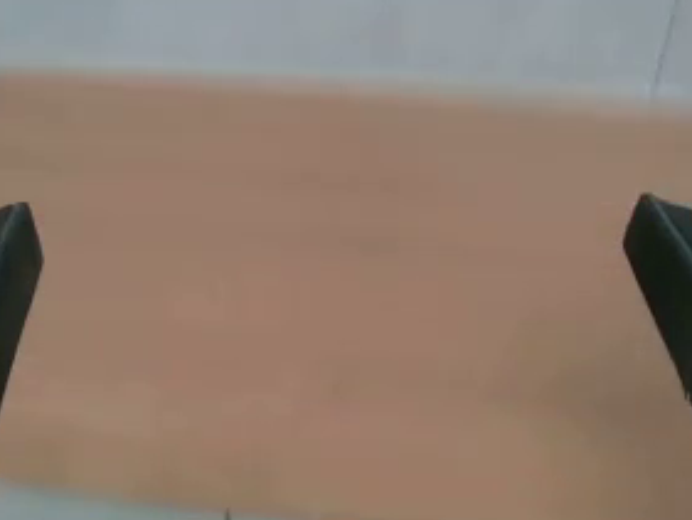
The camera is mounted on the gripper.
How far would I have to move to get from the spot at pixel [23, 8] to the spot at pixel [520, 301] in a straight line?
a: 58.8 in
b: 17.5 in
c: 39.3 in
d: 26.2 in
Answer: d: 26.2 in
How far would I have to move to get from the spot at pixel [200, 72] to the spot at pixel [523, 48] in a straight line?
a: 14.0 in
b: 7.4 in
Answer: a: 14.0 in
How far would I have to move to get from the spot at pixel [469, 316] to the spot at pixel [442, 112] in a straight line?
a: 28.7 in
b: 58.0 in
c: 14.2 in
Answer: c: 14.2 in
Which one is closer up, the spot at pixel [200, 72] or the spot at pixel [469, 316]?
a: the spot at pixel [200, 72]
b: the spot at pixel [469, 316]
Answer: b: the spot at pixel [469, 316]
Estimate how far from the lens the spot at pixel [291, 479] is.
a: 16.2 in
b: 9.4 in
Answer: a: 16.2 in
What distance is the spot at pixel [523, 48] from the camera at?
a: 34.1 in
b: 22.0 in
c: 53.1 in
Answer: a: 34.1 in
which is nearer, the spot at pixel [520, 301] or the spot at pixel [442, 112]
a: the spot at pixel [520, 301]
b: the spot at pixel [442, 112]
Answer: a: the spot at pixel [520, 301]
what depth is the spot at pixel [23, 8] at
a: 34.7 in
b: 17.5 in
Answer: a: 34.7 in
